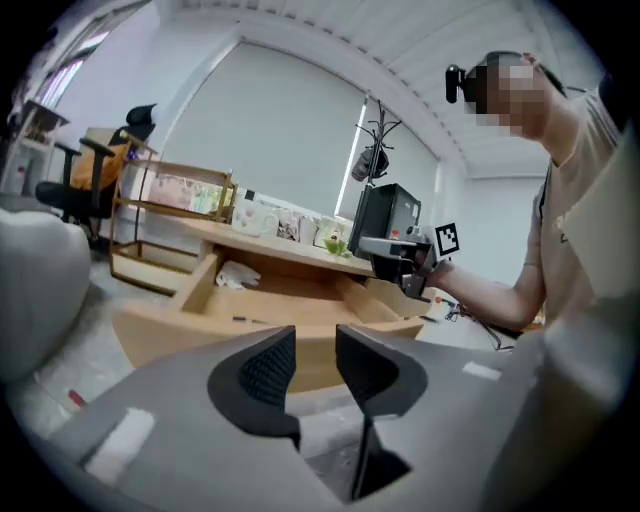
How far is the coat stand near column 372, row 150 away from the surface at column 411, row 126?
About 173.8 cm
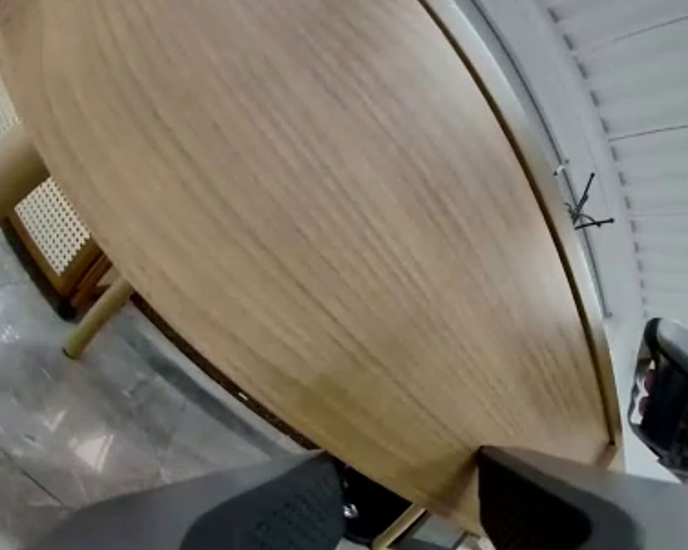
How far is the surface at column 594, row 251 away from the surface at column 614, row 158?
About 90.7 cm
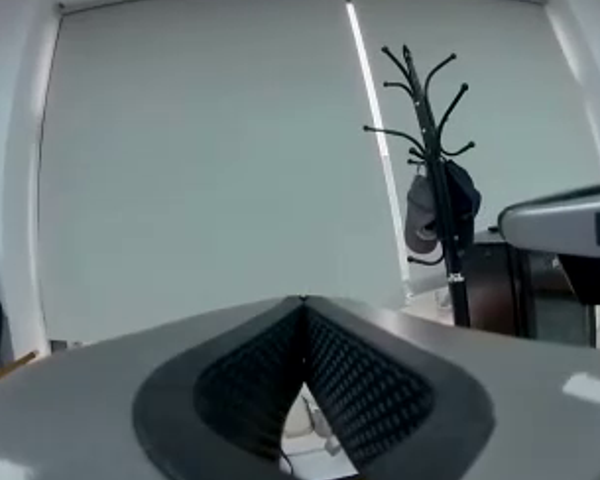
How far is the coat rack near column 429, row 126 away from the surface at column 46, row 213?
About 176.4 cm
